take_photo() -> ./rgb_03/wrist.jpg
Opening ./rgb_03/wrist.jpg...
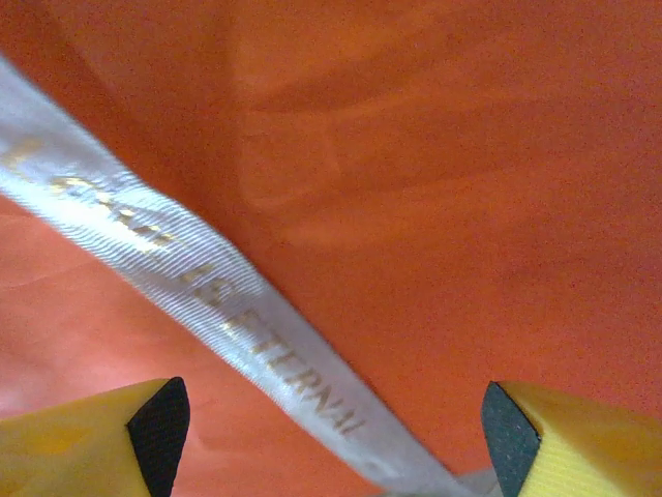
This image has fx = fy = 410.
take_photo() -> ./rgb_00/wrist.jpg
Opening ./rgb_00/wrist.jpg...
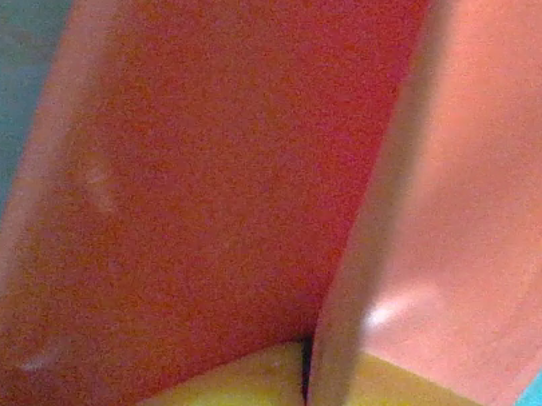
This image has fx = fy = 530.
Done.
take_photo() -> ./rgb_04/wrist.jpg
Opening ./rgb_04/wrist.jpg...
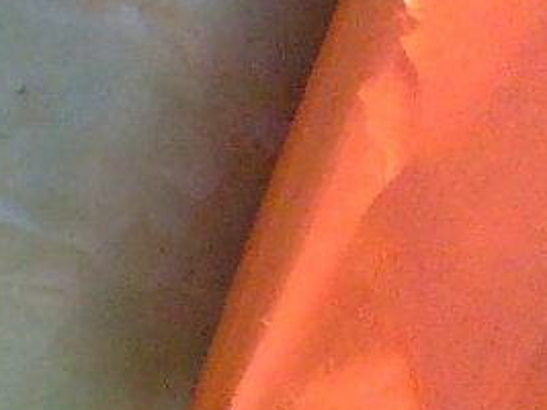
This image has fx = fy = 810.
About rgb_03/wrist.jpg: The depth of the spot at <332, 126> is 3.4 inches.
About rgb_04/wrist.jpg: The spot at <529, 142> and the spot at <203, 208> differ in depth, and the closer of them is the spot at <203, 208>.
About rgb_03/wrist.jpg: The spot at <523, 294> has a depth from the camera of 4.5 inches.
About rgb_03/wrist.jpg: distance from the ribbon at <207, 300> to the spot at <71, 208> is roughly 1.4 inches
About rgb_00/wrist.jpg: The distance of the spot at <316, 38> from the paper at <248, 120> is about 0.5 inches.
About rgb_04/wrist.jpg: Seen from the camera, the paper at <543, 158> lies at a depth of 5.5 inches.
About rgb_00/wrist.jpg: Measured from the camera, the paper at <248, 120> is 2.5 inches away.
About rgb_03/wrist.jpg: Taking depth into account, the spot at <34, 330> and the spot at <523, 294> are 5.1 inches apart.
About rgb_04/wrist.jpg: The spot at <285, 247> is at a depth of 3.7 inches.
